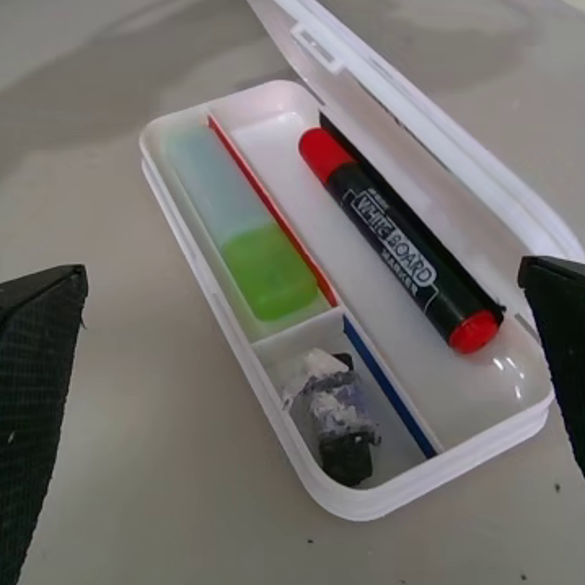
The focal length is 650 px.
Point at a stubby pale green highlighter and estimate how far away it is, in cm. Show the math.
Position in the image: (276, 284)
Edge pixels: (210, 238), (264, 206)
Size in pixels = √((264 - 210)² + (238 - 206)²) = 63 px
True size ≈ 2.5 cm
Distance from the camera = focal length · true size / size in pixels = 650 · 2.5 / 63 = 25.8 cm
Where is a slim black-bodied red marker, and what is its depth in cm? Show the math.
Position in the image: (450, 305)
Edge pixels: (378, 253), (410, 225)
Size in pixels = √((410 - 378)² + (253 - 225)²) = 43 px
True size ≈ 1.6 cm
Distance from the camera = focal length · true size / size in pixels = 650 · 1.6 / 43 = 24.2 cm
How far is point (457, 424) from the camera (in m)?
0.21
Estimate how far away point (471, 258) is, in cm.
22.4
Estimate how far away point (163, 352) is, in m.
0.24
